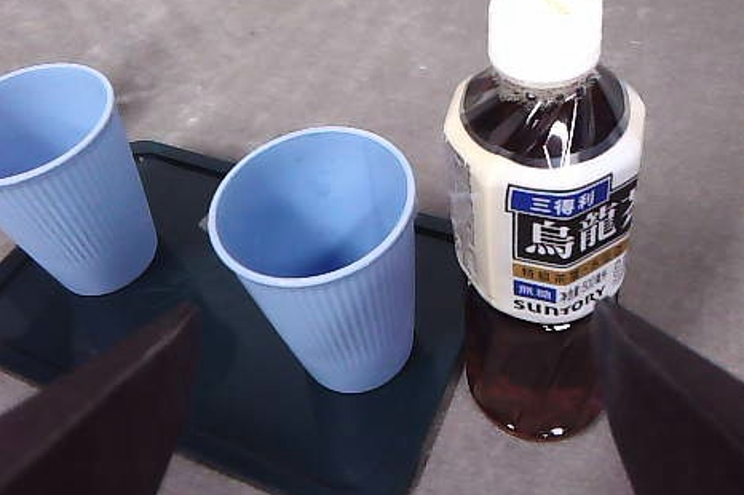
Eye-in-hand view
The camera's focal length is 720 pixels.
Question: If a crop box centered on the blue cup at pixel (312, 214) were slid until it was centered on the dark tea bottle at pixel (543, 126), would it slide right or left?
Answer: right

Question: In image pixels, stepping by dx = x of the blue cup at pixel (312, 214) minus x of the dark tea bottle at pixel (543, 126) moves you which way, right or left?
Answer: left

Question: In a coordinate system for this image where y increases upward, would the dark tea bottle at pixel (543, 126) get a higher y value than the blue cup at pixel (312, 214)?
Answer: yes

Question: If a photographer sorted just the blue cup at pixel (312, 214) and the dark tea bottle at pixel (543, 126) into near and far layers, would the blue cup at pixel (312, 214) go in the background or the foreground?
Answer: the background

